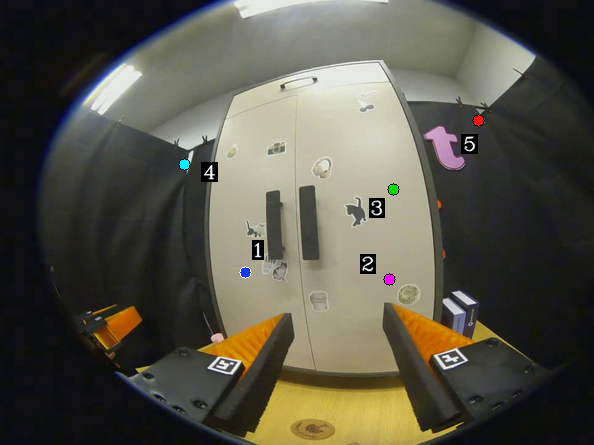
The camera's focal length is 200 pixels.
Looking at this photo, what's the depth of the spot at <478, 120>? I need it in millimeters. Around 618 millimetres
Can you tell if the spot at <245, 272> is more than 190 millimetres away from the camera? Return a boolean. True
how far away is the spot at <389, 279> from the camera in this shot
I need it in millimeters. Around 319 millimetres
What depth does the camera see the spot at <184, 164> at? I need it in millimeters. Around 1157 millimetres
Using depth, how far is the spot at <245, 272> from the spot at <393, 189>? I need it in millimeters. Around 378 millimetres
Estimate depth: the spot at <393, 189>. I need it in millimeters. Around 336 millimetres
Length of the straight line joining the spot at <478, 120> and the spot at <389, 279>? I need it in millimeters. Around 1186 millimetres
